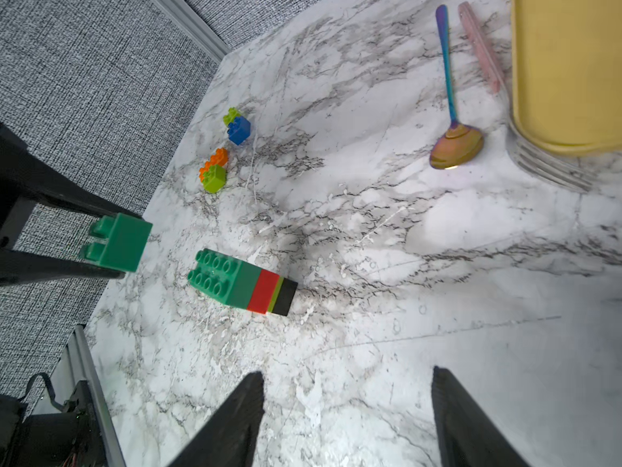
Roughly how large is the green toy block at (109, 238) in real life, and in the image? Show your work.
Actual span ≈ 3.5 cm
Edges: (90, 231), (143, 250)
Span in pixels = sqrt((143 - 90)^2 + (250 - 231)^2) = 56 px
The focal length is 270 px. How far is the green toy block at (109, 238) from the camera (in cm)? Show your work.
Depth = focal length * actual span / span in pixels = 270 * 3.5 / 56 = 16.9 cm
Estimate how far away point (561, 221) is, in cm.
16.3
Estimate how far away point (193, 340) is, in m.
0.339
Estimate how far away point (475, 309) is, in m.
0.172
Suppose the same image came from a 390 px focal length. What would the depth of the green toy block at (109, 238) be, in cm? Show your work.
Depth = focal length * actual span / span in pixels = 390 * 3.5 / 56 = 24.4 cm
